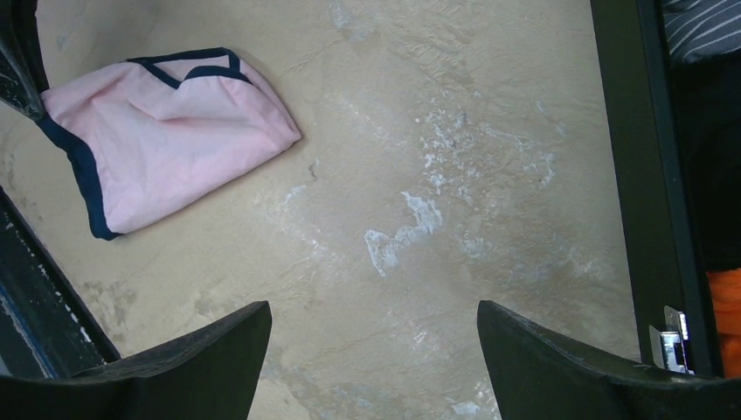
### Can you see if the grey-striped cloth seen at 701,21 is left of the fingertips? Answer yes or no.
No

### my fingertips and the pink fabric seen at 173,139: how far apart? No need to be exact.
25 cm

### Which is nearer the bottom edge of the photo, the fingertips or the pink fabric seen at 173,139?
The fingertips

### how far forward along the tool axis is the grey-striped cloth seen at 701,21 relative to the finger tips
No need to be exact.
8 cm

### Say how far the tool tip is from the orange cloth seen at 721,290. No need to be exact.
14 cm

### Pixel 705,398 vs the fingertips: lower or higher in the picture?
Lower

